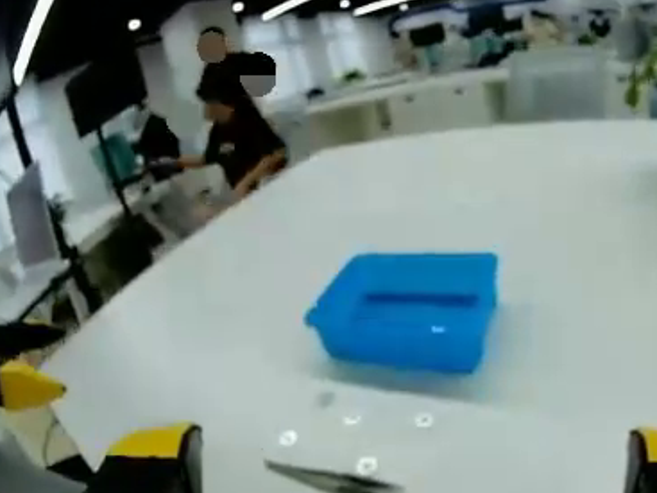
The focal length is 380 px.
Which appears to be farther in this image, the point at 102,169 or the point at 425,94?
the point at 425,94

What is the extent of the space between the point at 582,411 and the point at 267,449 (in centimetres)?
26.0

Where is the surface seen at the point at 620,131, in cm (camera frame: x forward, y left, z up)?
(67.2, -67.6, 28.1)

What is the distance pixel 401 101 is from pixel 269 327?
2503mm

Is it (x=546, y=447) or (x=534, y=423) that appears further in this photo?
(x=534, y=423)

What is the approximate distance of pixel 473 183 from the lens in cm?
64.9

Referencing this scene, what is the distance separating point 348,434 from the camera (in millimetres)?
285

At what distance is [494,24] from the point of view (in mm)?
4032

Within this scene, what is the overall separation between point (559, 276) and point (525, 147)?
50.0 cm

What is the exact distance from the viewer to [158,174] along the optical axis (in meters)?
2.291

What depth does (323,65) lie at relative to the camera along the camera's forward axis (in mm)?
5096

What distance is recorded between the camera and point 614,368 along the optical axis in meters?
0.230

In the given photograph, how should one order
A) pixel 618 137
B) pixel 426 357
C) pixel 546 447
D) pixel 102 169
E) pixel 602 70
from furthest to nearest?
pixel 102 169 > pixel 602 70 > pixel 618 137 > pixel 426 357 > pixel 546 447

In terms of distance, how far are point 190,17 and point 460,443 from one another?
4242 mm

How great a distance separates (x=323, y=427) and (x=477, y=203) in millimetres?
429

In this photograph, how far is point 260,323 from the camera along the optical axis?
478 mm

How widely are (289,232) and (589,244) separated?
1.715 feet

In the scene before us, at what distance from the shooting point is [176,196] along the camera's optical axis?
235.8 cm

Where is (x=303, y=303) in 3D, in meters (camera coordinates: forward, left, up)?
(0.487, 0.034, -0.073)

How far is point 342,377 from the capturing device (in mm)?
348

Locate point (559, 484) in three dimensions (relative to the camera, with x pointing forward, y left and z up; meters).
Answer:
(0.177, -0.140, -0.159)

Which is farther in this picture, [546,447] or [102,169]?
[102,169]

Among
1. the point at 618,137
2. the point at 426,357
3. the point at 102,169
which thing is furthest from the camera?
the point at 102,169
